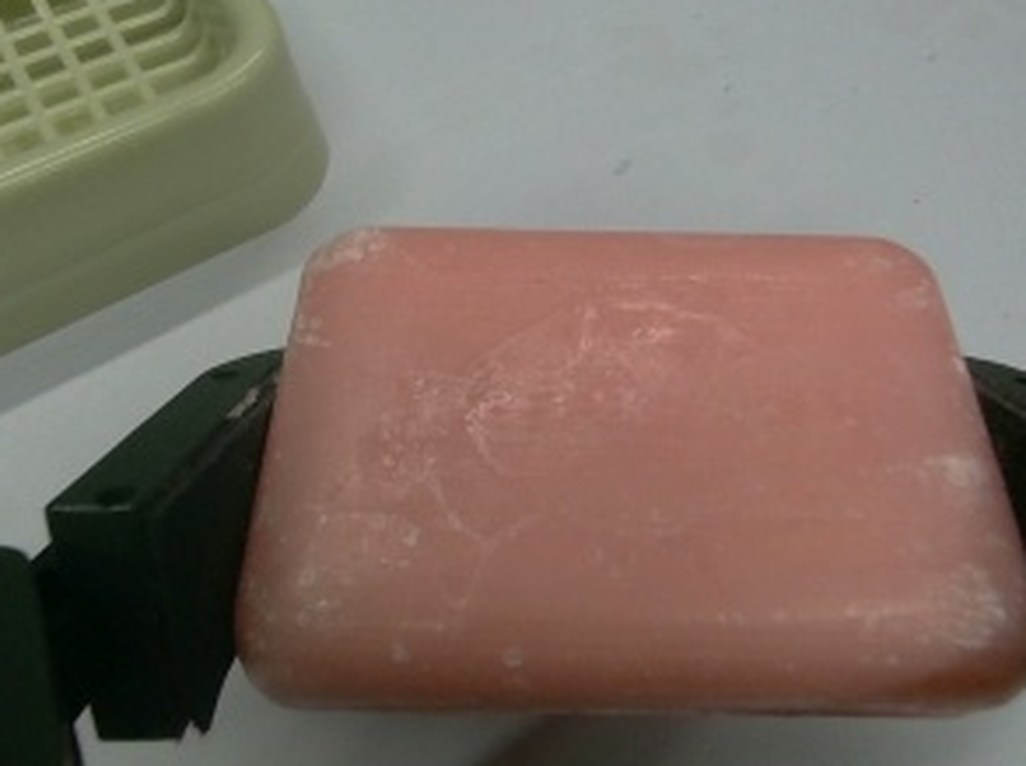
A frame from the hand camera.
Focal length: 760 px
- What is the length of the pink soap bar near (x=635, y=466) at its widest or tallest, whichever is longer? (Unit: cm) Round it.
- 7 cm.
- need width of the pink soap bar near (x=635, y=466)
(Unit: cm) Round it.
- 5 cm.
